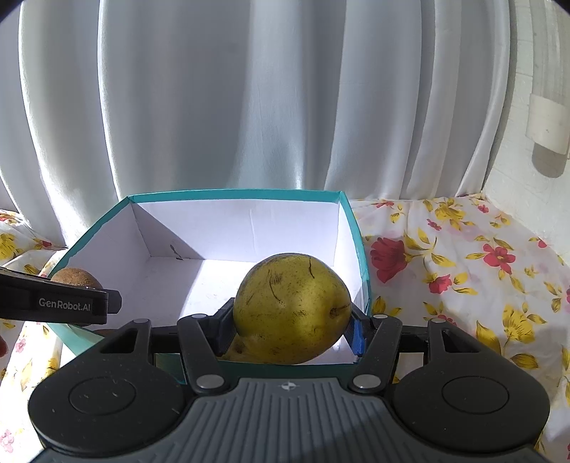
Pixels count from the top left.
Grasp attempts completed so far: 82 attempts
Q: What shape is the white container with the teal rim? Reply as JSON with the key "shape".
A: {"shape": "rectangular"}
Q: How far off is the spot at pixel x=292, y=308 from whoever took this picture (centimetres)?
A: 10.2cm
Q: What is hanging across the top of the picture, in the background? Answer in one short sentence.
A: It is a pale, pleated curtain.
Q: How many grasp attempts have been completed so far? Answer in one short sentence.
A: 82 grasp attempts have been completed so far.
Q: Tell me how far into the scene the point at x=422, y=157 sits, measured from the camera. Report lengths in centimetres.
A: 42.4cm
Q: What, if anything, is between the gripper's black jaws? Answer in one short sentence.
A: A round, shiny, golden-amber object is between the jaws.
